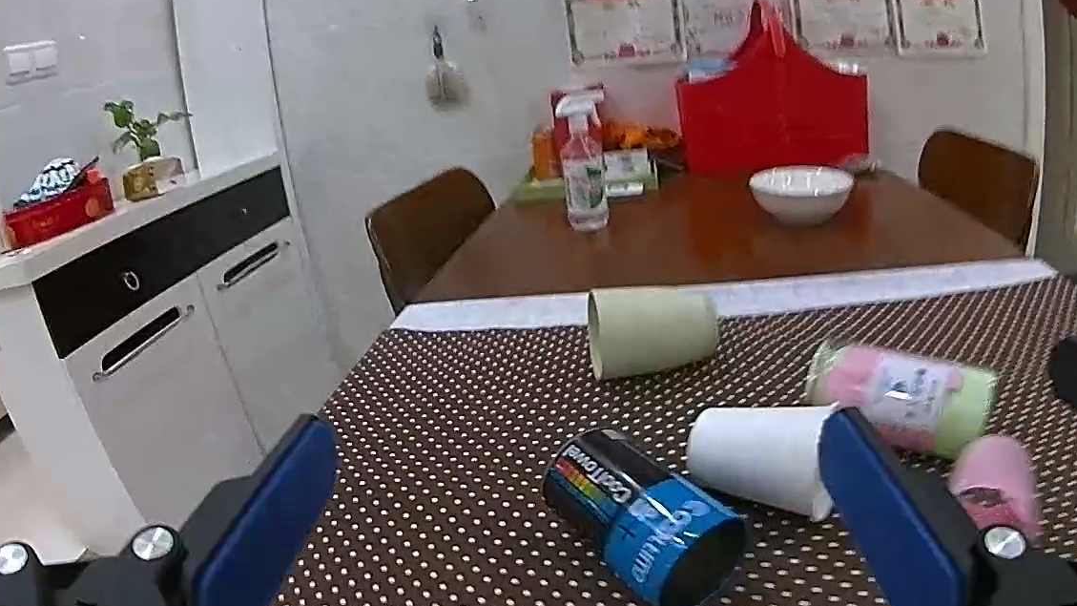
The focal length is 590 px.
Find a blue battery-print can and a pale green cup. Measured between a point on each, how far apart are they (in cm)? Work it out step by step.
Blue battery-print can: at (648, 520), depth ≈ 27.0 cm
Pale green cup: at (652, 331), depth ≈ 49.0 cm
Difference across the image ≈ 7.3 cm
Depth difference = 49.0 - 27.0 = 22.0 cm
Distance = √(difference across the image² + depth difference²) = √(7.3² + 22.0²) = 23.2 cm
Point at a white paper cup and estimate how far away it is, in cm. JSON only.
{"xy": [757, 458], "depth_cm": 31.8}
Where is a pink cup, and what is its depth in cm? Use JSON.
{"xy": [996, 482], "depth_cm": 23.7}
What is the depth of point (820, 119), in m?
1.158
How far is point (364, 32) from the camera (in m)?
1.398
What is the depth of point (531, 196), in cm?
119.1
